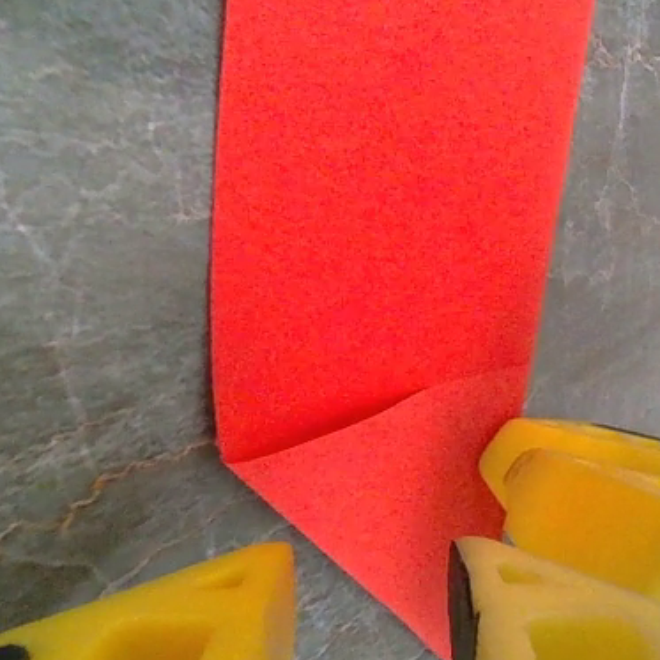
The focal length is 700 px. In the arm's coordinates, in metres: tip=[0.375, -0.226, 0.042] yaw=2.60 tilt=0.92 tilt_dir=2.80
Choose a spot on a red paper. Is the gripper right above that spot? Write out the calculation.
Red paper: at (407, 30)
Spot straight below the gripper: (239, 510)
Error right in the picture ≈ 0.039 m
Error up in the picture ≈ 0.073 m
Picture right, in the arm's axes = (cos(yaw), sin(yaw)) = (cos(2.60), sin(2.60)) = (-0.857, 0.516)
Picture up, in the arm's axes = (-sin(yaw), cos(yaw)) = (-0.516, -0.857)
Move = error right * picture right + error up * picture up = 0.039 * (-0.857, 0.516) + 0.073 * (-0.516, -0.857) = (-0.071, -0.042) m
New position = tip + move = (0.375, -0.226) + (-0.071, -0.042) = (0.304, -0.268) m
Length of the move = sqrt((-0.071)^2 + (-0.042)^2) = 0.082 m
Lined up (within 0.02 m)? 0.082 >= 0.02, so no
